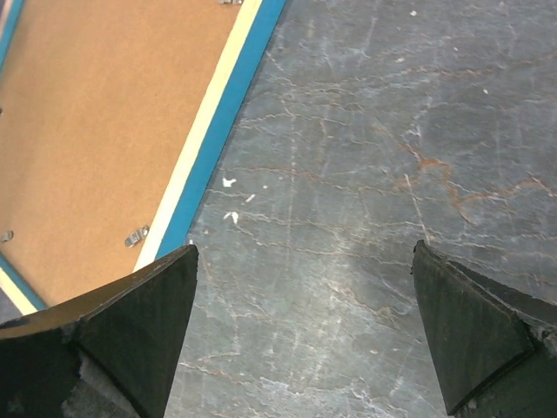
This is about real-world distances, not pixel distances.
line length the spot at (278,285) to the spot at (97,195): 0.197 m
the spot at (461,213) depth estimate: 0.182 m
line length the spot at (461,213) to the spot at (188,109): 0.203 m
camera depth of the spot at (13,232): 0.403 m
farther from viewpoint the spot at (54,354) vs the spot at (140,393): the spot at (140,393)
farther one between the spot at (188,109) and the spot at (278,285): the spot at (188,109)
